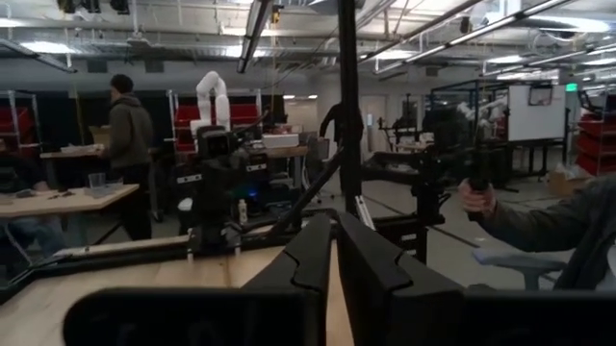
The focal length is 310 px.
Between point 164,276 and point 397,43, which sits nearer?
point 164,276

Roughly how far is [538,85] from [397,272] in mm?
5732

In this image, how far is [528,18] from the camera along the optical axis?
4175mm

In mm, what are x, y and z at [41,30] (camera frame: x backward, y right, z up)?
(-4459, -3879, 2113)

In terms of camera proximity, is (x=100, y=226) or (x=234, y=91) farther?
(x=234, y=91)

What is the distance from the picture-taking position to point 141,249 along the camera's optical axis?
0.773 m

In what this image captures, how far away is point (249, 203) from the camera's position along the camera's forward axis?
10.222 ft

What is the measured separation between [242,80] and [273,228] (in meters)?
4.781

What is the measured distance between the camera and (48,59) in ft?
15.438

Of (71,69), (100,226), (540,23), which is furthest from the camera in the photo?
(71,69)

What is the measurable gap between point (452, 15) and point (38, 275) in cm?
490.1

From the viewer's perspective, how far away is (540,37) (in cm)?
497.6

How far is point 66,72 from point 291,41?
3.508m

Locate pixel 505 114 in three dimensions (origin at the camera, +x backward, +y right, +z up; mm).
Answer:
(-4584, 2901, 913)

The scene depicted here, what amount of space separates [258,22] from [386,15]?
199.4 centimetres

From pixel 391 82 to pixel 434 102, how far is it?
0.816 m

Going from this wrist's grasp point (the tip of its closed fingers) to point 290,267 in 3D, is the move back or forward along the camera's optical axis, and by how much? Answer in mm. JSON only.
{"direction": "back", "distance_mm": 43}

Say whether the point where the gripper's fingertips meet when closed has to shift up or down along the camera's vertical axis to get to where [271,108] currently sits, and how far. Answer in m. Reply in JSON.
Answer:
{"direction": "up", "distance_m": 0.959}

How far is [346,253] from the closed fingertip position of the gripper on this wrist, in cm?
1.7

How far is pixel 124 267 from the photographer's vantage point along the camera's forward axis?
27.61 inches

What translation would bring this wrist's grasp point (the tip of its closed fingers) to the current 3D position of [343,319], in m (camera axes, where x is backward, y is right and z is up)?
(-0.360, 0.040, -0.198)

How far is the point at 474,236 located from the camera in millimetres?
3189

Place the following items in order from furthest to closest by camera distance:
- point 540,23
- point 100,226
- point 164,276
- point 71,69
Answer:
point 71,69 > point 540,23 > point 100,226 > point 164,276

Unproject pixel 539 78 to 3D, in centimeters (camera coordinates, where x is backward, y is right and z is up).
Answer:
(-500.4, 372.2, 159.3)

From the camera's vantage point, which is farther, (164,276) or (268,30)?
(268,30)

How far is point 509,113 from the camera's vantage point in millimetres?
4533

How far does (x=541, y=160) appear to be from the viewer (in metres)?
5.016
